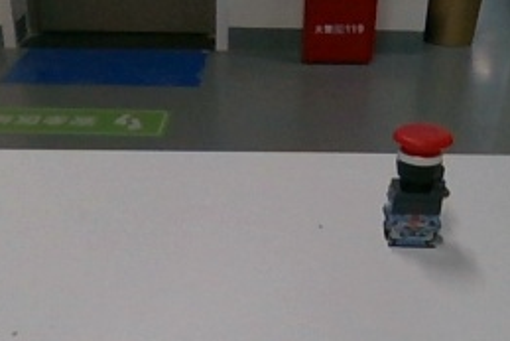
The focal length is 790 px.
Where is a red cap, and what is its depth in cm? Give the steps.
Location: (422, 140)
Opposite edges: (394, 139), (451, 139)
Apparent span = 451 - 394 = 57 px
Actual span ~ 3.6 cm
Depth = focal length * actual span / apparent span = 790 * 3.6 / 57 = 49.9 cm
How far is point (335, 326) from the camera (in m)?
0.44
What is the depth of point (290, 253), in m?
0.51
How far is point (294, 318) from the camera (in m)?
0.45
